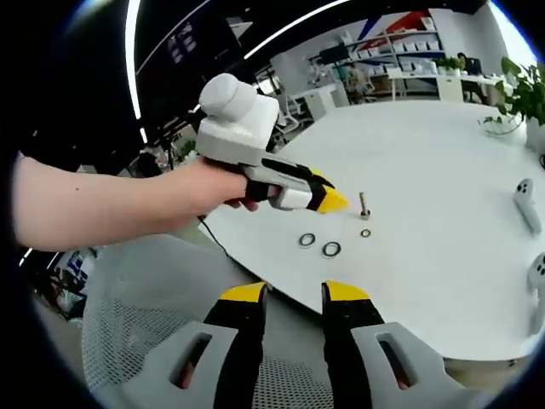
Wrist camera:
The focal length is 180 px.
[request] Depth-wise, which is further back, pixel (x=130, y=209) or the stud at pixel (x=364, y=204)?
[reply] The stud at pixel (x=364, y=204) is further away.
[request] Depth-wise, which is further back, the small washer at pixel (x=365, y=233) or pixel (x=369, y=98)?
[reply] Pixel (x=369, y=98) is further away.
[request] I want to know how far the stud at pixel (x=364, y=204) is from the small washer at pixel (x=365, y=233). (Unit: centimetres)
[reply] About 5 centimetres apart.
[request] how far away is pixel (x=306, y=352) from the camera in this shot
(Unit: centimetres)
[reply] Roughly 19 centimetres from the viewpoint.
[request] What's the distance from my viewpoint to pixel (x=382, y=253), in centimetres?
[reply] 26 centimetres or so.
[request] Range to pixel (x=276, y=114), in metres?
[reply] I'd estimate 0.15 metres.
